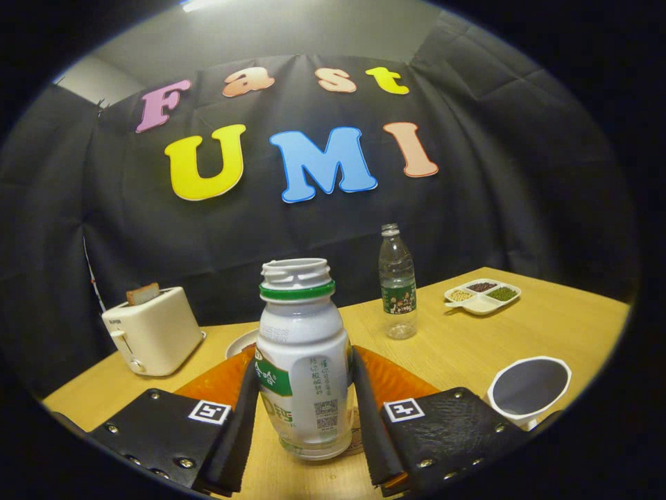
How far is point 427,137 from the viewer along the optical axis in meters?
0.795

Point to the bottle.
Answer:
(304, 362)

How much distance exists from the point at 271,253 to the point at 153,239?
401 mm

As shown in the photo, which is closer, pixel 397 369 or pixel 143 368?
pixel 397 369

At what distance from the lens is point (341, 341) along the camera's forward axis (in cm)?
10.4

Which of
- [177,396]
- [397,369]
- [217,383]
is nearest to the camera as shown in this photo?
[177,396]

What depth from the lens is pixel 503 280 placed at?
49.9cm

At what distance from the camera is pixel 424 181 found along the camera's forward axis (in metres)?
0.779

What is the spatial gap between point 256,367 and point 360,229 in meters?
0.642

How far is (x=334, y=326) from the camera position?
10.4 cm

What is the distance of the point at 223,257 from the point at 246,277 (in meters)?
0.096

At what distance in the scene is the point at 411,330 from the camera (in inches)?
13.54

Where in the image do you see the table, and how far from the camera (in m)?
(470,348), 0.268 m

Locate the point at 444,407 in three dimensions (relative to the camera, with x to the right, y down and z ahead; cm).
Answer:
(4.4, 6.5, 5.6)

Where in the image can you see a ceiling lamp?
(199, 5)

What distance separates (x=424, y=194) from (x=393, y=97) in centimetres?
55.5

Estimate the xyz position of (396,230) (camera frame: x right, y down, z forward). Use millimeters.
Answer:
(99, -34, 345)

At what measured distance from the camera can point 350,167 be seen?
719 mm

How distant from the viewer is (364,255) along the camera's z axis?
0.715 metres

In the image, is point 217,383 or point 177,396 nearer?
point 177,396
